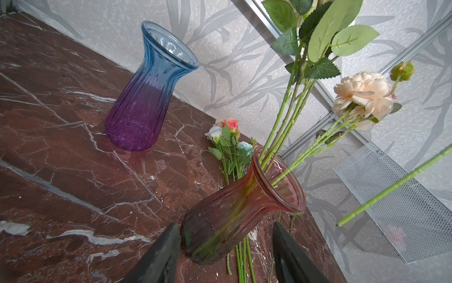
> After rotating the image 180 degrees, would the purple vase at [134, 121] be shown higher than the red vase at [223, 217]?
no
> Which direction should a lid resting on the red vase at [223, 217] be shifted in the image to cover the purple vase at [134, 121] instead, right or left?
left
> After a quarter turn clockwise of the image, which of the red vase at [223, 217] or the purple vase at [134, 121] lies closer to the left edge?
the red vase
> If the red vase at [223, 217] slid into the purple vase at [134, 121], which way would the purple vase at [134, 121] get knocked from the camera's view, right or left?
left
